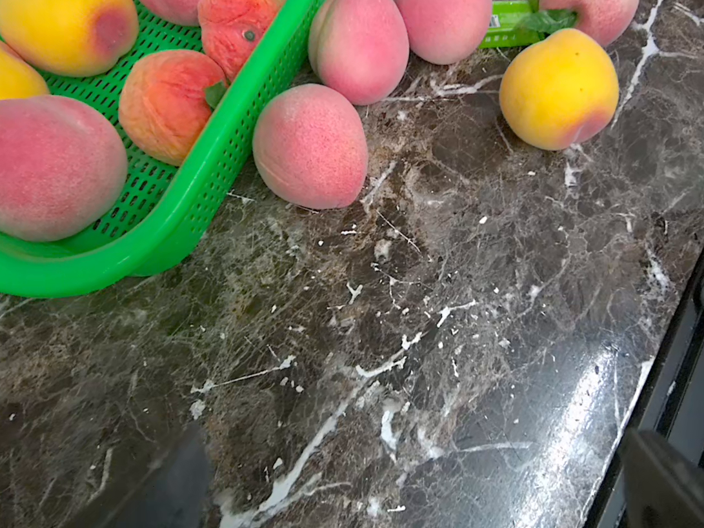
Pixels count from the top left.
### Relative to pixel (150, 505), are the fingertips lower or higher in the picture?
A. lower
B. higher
B

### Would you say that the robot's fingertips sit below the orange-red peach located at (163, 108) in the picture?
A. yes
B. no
A

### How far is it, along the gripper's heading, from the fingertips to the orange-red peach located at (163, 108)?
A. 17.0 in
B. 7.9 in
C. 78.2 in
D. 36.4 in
B

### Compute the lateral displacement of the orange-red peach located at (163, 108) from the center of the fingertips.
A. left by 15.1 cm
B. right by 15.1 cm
A

